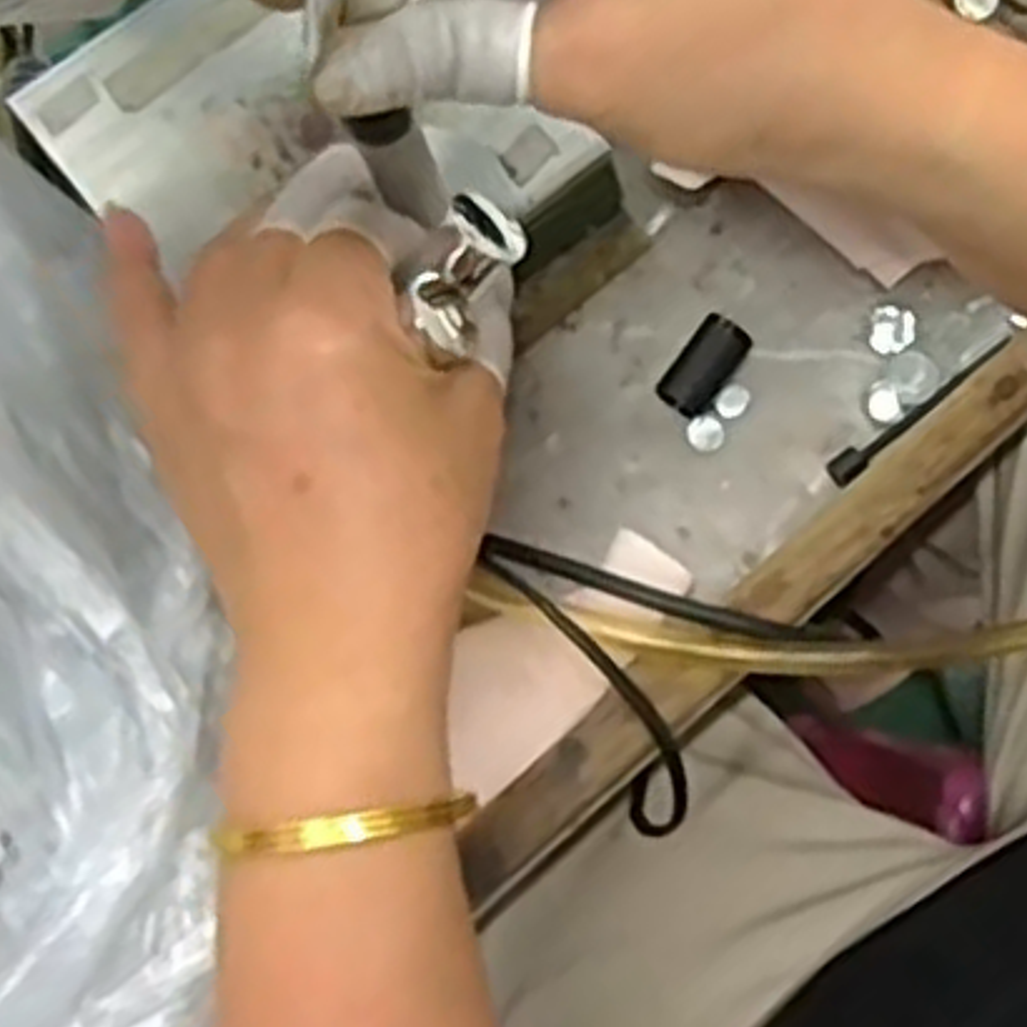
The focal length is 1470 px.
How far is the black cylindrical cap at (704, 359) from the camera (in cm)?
44.0
